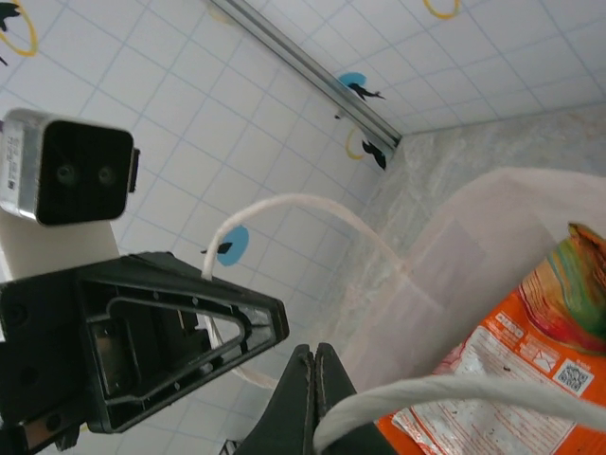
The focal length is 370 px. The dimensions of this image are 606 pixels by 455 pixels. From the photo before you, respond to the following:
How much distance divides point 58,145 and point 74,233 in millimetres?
42

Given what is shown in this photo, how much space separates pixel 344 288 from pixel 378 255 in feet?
0.306

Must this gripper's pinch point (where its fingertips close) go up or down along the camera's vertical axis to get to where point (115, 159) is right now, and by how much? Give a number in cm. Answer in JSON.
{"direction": "up", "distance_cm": 6.5}

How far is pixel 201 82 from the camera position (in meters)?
0.662

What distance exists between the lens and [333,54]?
67.3cm

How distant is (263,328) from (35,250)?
0.101 metres

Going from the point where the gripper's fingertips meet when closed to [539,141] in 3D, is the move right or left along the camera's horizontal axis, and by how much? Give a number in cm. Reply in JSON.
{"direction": "right", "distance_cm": 31.7}

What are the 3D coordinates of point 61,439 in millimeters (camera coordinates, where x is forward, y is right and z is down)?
(139, -93, 80)

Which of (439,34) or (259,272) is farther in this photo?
(259,272)

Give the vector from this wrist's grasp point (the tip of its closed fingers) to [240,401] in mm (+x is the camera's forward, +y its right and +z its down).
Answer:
(668, -138, 324)

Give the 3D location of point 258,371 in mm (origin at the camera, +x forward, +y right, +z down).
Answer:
(772, -101, 298)

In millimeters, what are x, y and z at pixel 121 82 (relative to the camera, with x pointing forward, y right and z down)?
(607, -306, -240)

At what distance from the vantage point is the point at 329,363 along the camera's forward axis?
7.9cm

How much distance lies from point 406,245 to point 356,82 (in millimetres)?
336

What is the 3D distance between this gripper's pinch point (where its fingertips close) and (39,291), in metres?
0.104

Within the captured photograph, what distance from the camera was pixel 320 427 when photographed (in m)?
0.058

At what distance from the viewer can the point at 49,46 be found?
1.832 feet

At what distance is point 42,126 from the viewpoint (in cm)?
13.2

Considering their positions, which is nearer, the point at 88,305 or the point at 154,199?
the point at 88,305

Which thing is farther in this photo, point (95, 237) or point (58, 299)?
point (95, 237)

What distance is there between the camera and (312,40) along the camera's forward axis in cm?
66.4

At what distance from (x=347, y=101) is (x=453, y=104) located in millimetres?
217

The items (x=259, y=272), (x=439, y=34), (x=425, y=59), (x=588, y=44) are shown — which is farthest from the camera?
(x=259, y=272)

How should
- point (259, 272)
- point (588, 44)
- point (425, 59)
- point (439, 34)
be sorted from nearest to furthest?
1. point (588, 44)
2. point (439, 34)
3. point (425, 59)
4. point (259, 272)

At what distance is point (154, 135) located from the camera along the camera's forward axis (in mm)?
640

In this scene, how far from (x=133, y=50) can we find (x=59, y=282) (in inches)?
23.56

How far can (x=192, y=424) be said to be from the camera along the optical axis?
725 millimetres
